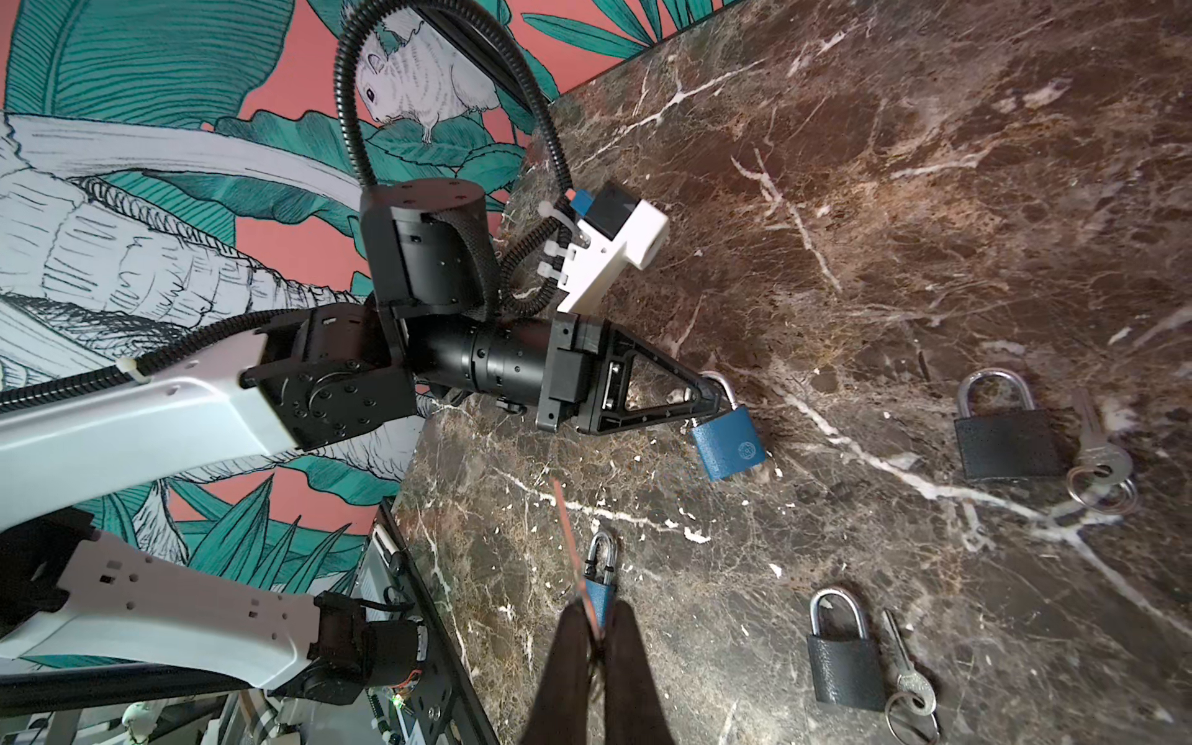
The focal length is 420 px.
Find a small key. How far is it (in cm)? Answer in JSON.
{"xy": [912, 681], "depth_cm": 19.4}
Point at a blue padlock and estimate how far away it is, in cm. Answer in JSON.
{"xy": [730, 448], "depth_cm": 25.8}
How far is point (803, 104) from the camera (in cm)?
33.0
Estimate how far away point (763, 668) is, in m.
0.241
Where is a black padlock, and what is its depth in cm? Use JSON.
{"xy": [1007, 443], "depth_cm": 18.6}
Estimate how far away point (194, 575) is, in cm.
34.1
